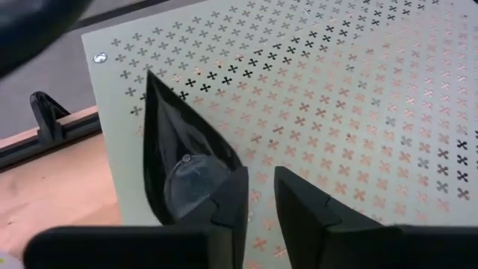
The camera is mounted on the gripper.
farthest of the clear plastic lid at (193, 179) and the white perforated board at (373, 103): The white perforated board
